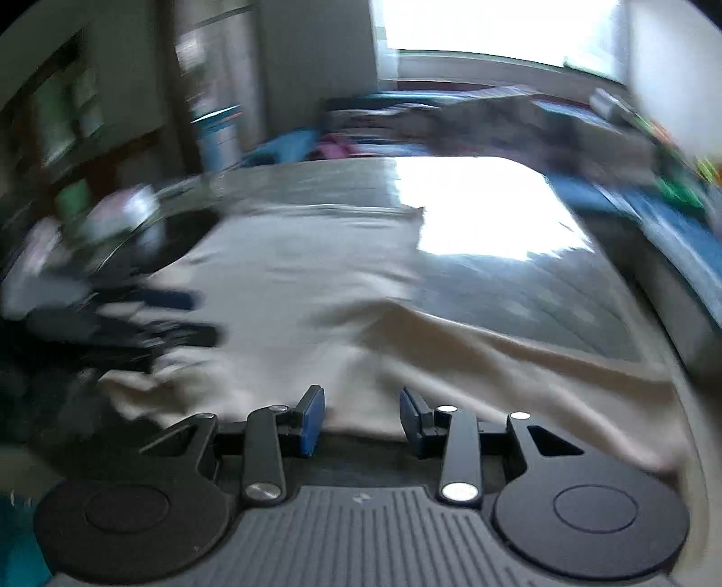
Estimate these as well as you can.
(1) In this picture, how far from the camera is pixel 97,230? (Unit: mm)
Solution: 469 mm
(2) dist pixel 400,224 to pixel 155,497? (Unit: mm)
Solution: 380 mm
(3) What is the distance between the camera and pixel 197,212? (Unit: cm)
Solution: 51.9 cm
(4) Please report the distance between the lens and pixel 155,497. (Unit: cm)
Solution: 4.6 cm
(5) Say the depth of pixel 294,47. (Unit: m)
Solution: 1.557 m
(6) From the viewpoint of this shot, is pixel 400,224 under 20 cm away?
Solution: No
